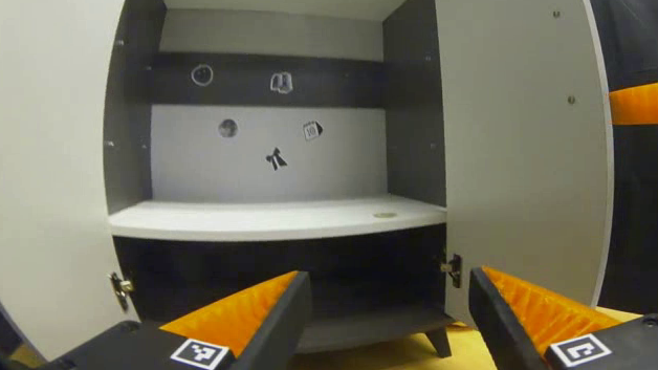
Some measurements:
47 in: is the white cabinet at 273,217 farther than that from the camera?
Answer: no
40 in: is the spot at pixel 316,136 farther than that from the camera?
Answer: no
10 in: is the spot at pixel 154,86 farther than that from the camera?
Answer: yes
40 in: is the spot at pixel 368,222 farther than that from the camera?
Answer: no
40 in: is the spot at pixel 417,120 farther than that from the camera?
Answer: no
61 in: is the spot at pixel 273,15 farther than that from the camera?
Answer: no
